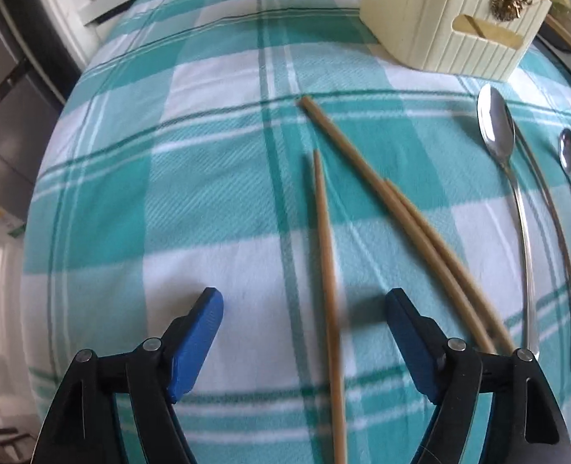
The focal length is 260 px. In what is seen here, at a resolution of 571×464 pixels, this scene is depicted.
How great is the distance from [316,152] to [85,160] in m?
0.186

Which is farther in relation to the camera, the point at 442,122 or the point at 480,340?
the point at 442,122

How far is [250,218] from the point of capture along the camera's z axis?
0.438 ft

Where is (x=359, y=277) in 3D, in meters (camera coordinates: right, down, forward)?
(0.035, 0.022, 0.119)

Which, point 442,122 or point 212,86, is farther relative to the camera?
point 212,86

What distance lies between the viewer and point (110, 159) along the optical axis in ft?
0.517

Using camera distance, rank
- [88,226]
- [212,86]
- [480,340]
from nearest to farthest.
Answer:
[480,340], [88,226], [212,86]

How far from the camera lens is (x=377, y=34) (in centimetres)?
18.2

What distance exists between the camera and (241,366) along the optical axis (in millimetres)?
109

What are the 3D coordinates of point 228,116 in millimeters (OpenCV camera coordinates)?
(-39, -77, 159)

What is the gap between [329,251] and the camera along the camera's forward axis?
4.85 inches

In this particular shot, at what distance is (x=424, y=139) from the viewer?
0.472 ft

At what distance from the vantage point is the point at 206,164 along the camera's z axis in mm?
147

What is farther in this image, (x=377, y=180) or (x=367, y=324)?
(x=377, y=180)

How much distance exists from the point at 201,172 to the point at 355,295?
10.9 cm

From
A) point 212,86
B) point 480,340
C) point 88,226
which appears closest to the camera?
point 480,340

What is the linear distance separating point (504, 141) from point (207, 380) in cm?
24.2

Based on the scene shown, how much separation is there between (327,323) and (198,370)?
0.061m

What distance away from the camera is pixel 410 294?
114 mm

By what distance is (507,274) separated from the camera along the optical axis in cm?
11.0

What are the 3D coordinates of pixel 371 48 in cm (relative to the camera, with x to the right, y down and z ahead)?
(7.5, -16.5, 18.1)

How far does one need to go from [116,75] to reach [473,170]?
34.1 cm
